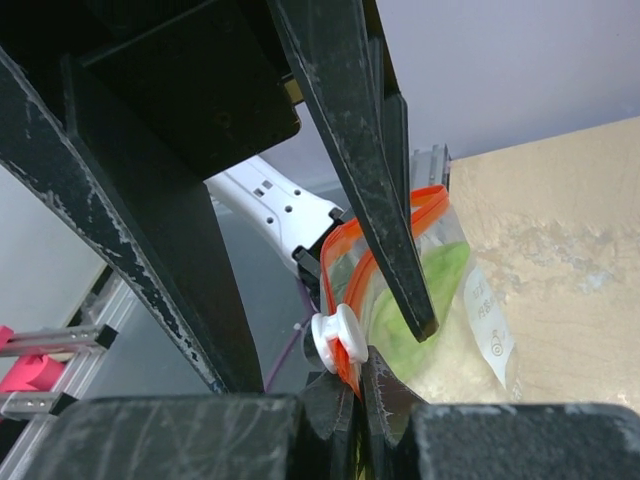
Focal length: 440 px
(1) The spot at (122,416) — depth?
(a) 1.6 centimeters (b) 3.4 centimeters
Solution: (b)
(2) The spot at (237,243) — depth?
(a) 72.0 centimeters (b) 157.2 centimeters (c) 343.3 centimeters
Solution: (a)
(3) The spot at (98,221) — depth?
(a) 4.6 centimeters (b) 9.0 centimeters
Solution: (b)
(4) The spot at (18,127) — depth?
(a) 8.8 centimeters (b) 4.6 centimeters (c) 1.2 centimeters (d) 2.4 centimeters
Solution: (a)
